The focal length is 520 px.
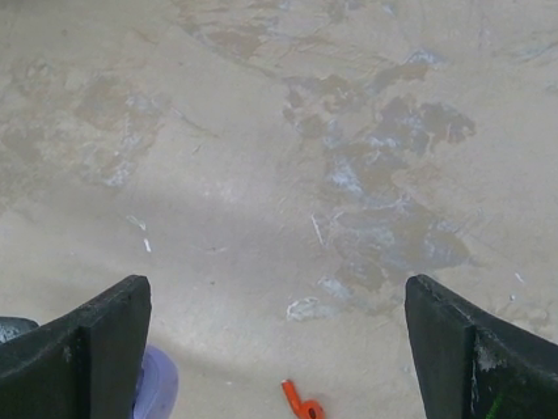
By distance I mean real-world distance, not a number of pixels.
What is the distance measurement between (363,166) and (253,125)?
0.270ft

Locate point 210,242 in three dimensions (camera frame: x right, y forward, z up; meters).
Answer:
(-0.045, 0.339, -0.022)

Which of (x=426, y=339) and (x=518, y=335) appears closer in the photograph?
(x=518, y=335)

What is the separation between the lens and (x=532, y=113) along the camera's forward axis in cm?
33.1

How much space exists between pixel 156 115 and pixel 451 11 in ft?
0.727

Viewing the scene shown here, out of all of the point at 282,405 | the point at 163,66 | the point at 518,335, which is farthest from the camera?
the point at 163,66

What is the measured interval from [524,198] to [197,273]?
0.691 ft

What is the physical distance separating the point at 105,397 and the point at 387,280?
0.227m

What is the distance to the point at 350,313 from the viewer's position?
310 millimetres

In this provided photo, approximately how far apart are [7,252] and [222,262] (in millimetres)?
159

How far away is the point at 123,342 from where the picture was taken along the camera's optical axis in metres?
0.123

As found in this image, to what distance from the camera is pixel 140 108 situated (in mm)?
381

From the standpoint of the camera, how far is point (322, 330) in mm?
309

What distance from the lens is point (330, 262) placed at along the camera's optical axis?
1.055ft

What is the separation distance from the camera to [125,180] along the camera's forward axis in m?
0.364

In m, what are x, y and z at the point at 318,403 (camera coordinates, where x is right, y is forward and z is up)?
(0.023, 0.293, -0.113)

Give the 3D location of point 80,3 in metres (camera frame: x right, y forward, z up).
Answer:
(-0.161, 0.422, 0.167)

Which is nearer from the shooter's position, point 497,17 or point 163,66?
point 497,17

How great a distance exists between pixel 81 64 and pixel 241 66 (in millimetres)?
128

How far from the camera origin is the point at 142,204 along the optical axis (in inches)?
14.00

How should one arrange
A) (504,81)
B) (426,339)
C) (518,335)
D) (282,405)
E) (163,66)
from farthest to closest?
1. (163,66)
2. (504,81)
3. (282,405)
4. (426,339)
5. (518,335)

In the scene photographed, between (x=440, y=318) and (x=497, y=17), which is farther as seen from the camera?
(x=497, y=17)

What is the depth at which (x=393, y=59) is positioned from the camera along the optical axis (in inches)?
14.13
